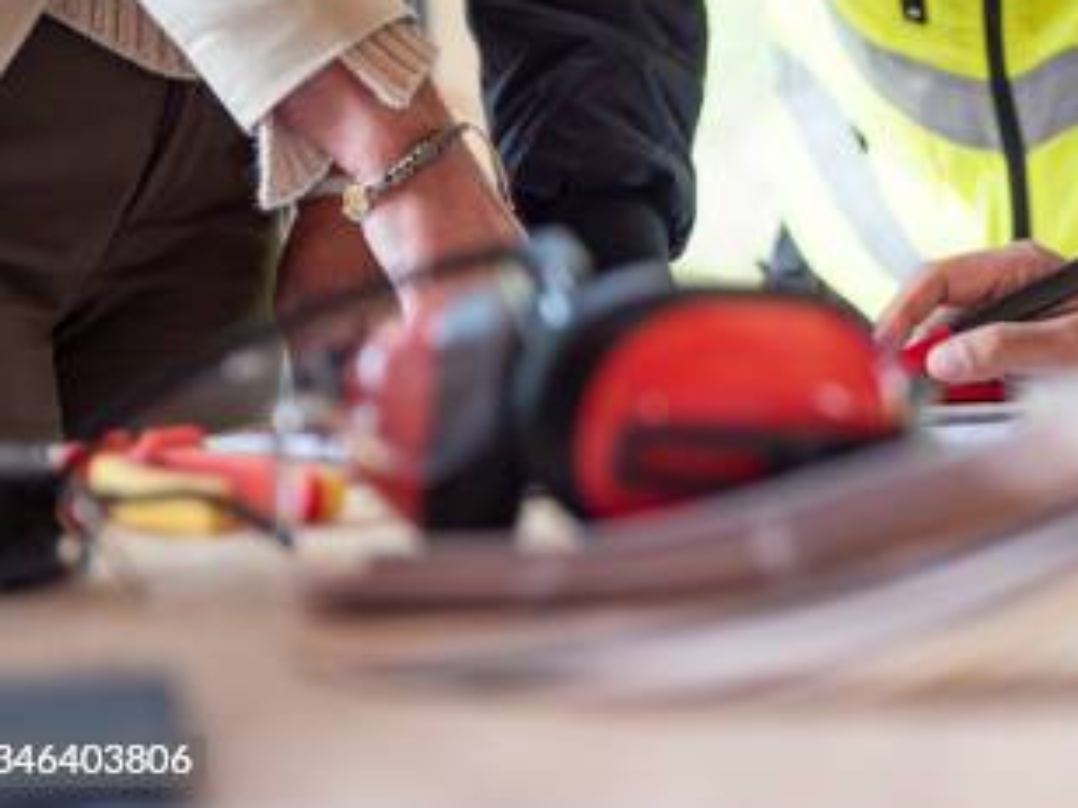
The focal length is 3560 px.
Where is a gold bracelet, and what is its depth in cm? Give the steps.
Position in the image: (400, 169)
Edges: (344, 215), (467, 124)
Size in the image = √((467 - 344)² + (215 - 124)²) = 153 px
True size ≈ 5.8 cm
Distance = focal length × true size / size in the image = 3560 × 5.8 / 153 = 135.0 cm
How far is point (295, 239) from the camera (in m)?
1.512
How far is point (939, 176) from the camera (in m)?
1.855
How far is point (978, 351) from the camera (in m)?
1.340
